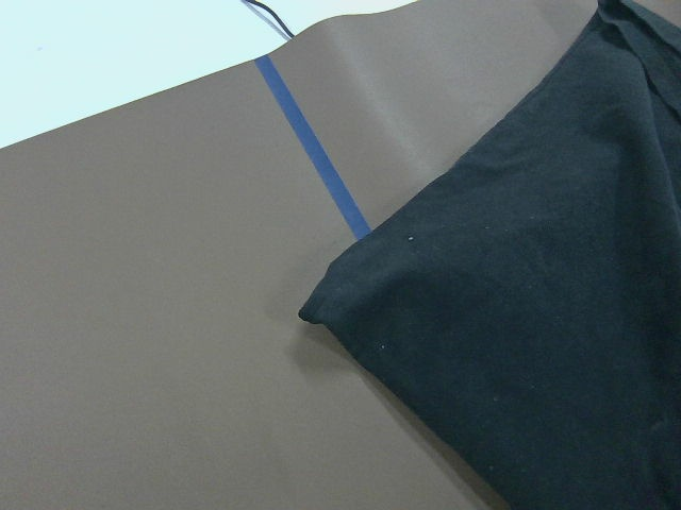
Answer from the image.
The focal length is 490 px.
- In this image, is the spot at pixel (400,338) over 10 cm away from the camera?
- yes
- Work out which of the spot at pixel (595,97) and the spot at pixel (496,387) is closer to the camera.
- the spot at pixel (496,387)
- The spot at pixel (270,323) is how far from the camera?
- 26.2 cm
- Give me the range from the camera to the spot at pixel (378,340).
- 24.8 cm
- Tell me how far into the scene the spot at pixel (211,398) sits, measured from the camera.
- 24.6 cm
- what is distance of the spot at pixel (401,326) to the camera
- 25.0 cm
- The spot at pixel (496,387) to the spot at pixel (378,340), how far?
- 6.4 cm
